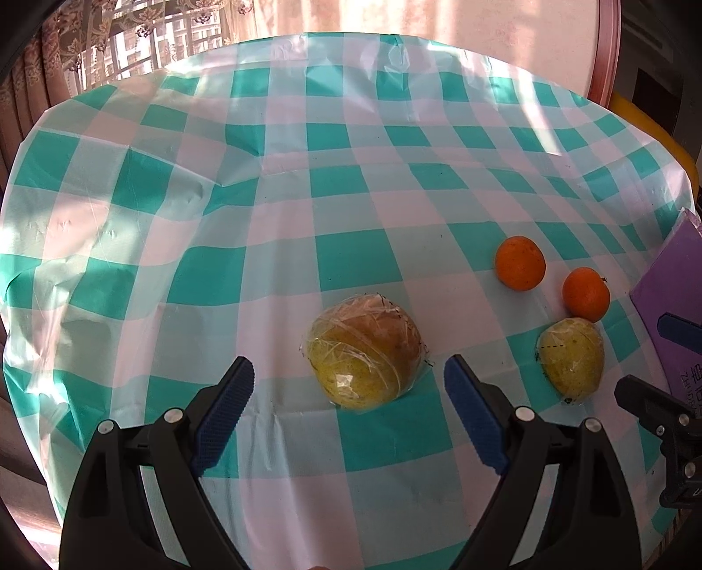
Looking at the greener fruit at x=569, y=349 and the small orange at x=520, y=264, the one further back is the small orange.
The camera sees the brownish plastic-wrapped fruit at x=364, y=347 at a depth of 119 millimeters.
The true width of the brownish plastic-wrapped fruit at x=364, y=347 is 57 millimeters.
